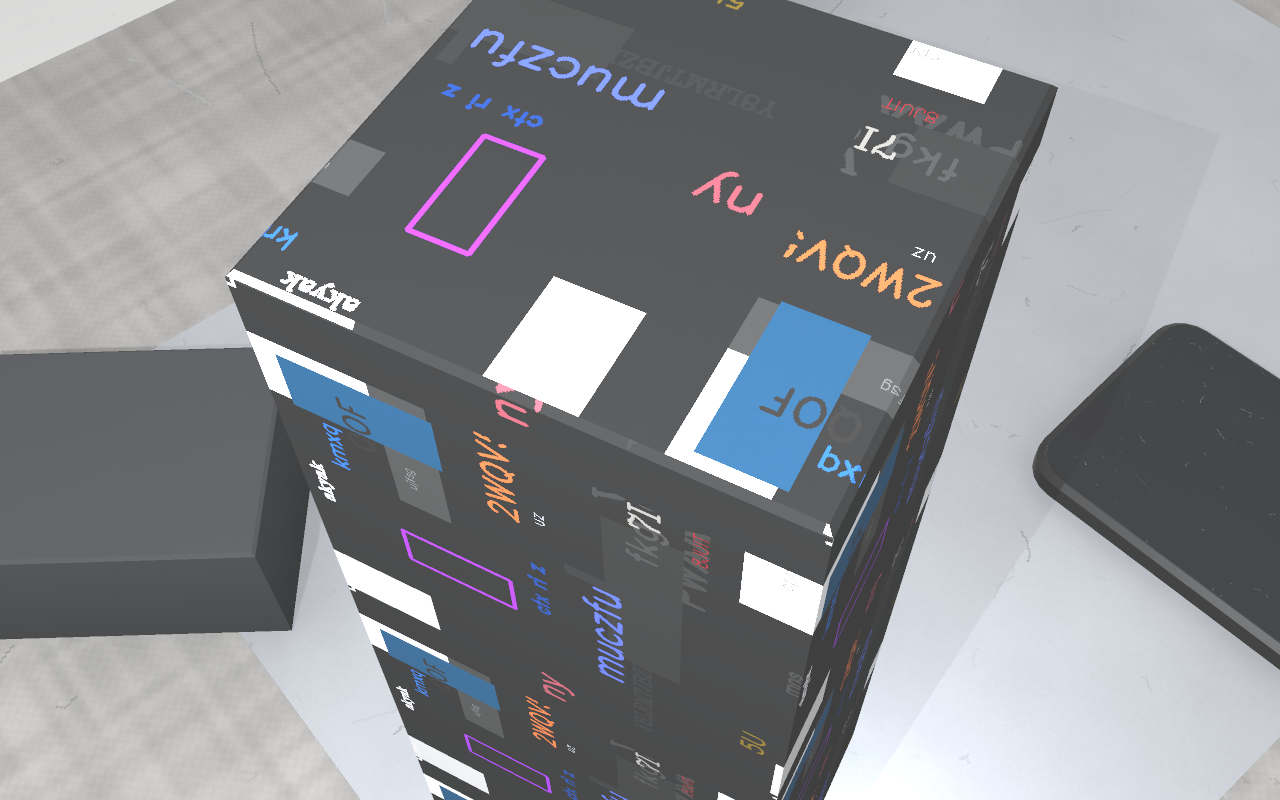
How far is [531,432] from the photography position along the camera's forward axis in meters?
0.13

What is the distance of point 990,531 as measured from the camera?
13.50 inches

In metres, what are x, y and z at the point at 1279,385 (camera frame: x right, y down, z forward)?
(0.167, -0.004, 0.358)

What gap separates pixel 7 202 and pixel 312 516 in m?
0.15

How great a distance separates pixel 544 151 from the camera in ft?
0.48

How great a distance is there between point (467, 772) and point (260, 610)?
99mm

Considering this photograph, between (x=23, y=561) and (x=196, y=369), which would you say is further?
(x=196, y=369)

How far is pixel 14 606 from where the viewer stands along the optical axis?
31.4cm

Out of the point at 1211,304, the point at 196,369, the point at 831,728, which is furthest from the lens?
the point at 1211,304

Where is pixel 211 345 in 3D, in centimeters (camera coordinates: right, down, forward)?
(-11.9, -1.5, 37.9)

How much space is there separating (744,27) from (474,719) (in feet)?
0.38

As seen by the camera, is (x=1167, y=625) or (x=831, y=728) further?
(x=1167, y=625)

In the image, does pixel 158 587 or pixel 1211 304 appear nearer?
pixel 158 587

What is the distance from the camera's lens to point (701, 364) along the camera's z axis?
13.0cm

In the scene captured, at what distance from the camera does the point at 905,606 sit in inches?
13.04

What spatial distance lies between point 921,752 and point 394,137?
8.46 inches

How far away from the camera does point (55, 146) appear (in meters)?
0.42

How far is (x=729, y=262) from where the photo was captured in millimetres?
138

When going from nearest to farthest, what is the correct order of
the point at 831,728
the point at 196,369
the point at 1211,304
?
the point at 831,728, the point at 196,369, the point at 1211,304

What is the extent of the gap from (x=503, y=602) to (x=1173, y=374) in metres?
0.25

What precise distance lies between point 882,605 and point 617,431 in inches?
4.39

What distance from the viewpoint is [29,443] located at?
0.32 metres

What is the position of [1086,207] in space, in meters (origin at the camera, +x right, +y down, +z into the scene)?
(0.132, -0.057, 0.405)
